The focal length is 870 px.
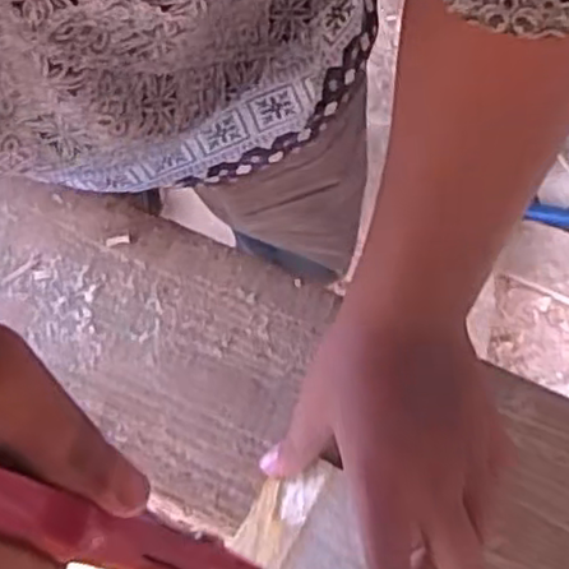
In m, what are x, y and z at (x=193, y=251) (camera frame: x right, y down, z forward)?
(-0.059, -0.022, 0.550)

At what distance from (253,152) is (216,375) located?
0.462 ft

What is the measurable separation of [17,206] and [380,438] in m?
0.28

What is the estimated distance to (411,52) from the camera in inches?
13.70

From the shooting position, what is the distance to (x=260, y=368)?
534 millimetres

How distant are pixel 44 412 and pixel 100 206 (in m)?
0.33

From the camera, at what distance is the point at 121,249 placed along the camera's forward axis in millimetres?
549

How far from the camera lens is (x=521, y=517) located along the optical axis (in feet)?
1.67

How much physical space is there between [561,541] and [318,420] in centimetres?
15.9

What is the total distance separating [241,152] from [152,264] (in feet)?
0.30

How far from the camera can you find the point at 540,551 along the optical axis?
0.51 metres

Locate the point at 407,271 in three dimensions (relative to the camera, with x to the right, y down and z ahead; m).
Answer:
(0.057, -0.007, 0.413)

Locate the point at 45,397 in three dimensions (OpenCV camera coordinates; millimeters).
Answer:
(-67, 31, 243)

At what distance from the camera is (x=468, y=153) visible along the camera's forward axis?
36.4 cm

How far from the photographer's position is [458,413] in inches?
17.50

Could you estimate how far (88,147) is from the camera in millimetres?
347

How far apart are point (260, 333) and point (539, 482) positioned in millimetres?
179

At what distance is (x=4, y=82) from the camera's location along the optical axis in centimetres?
31.4
